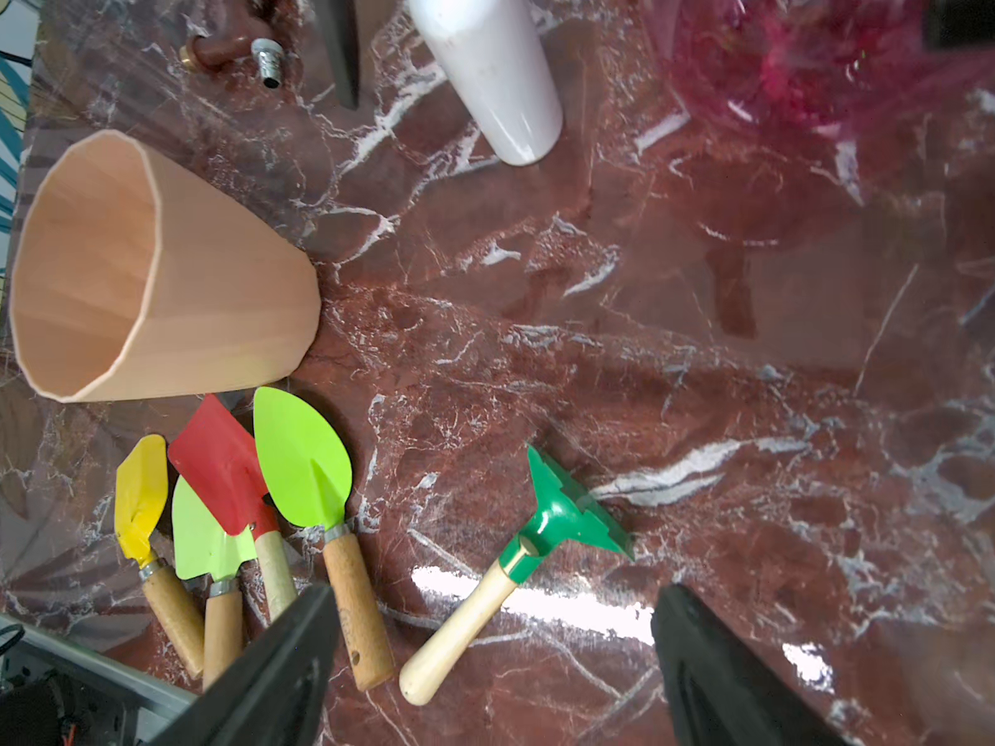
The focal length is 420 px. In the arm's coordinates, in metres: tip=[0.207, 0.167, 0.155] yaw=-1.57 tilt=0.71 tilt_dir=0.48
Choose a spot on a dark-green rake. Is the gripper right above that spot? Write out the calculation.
Dark-green rake: pixel (559, 518)
Going straight down, the gripper lands at: (589, 512)
Gap right in the picture ≈ -0.016 m
Gap up in the picture ≈ -0.004 m
Picture right, in the arm's axes = (cos(yaw), sin(yaw)) = (cos(-1.57), sin(-1.57)) = (0.001, -1.000)
Picture up, in the arm's axes = (-sin(yaw), cos(yaw)) = (1.000, 0.001)
Move = gap right × picture right + gap up × picture up = -0.016 × (0.001, -1.000) + (-0.004) × (1.000, 0.001) = (-0.004, 0.016) m
New position = tip + move = (0.207, 0.167) + (-0.004, 0.016) = (0.203, 0.183) m
Length of the move = √((-0.004)² + 0.016²) = 0.016 m
Lined up (within 0.02 m)? 0.016 < 0.02, so yes
